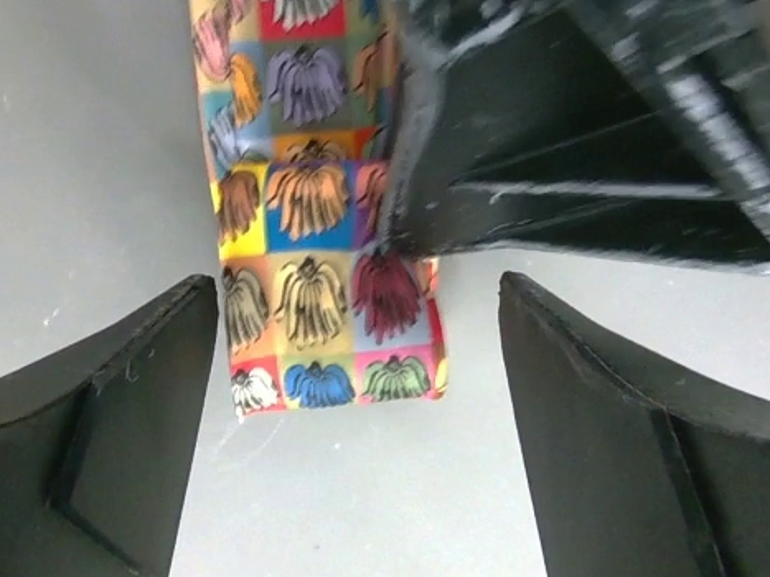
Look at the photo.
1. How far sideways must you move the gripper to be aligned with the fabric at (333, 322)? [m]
Left 0.005 m
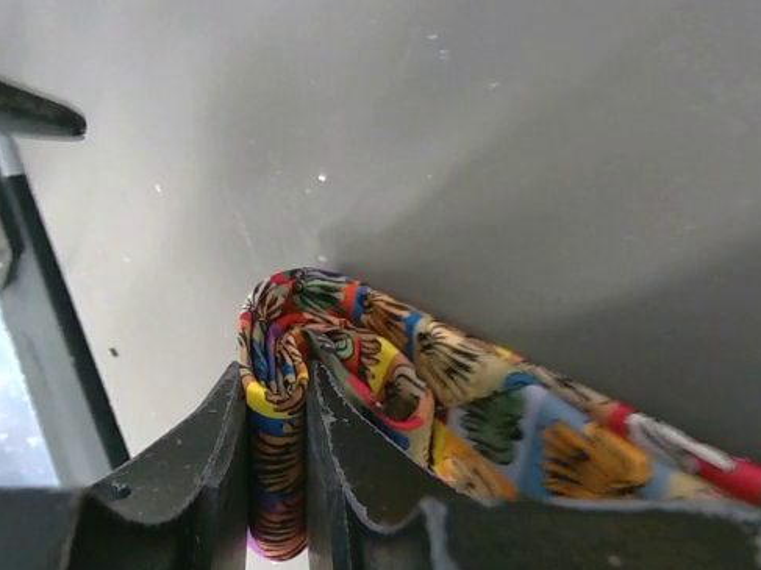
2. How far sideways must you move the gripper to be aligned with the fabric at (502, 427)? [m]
Right 0.042 m
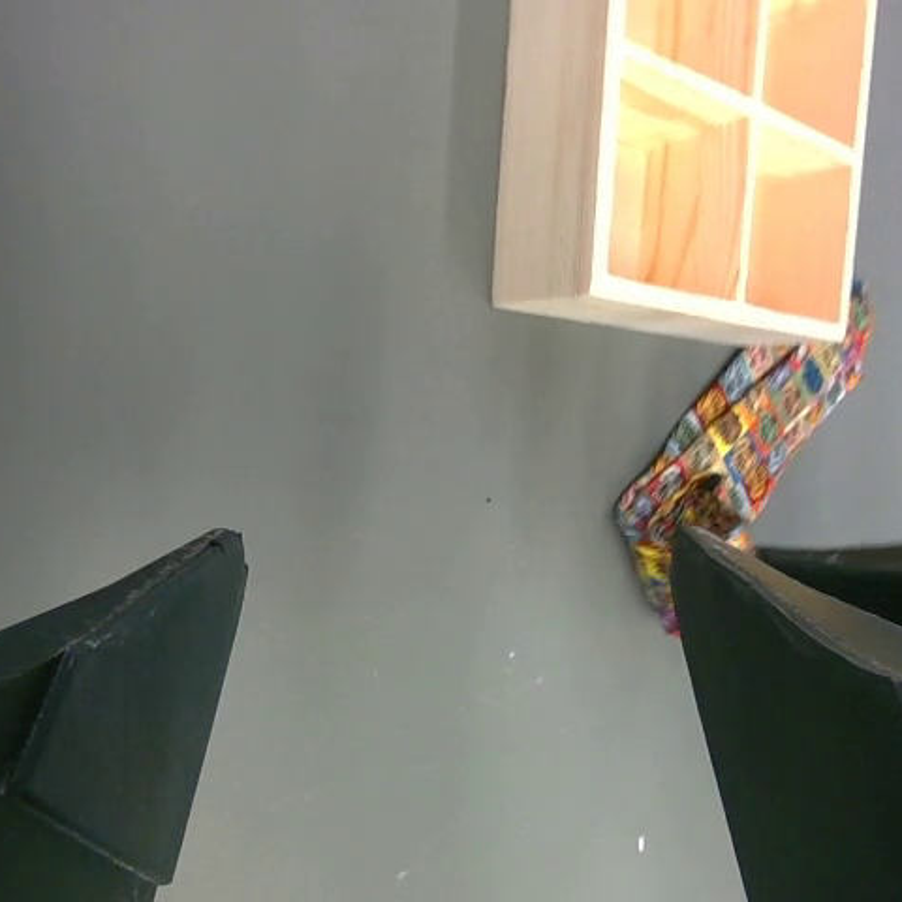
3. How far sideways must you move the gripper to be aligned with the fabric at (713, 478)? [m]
Right 0.122 m
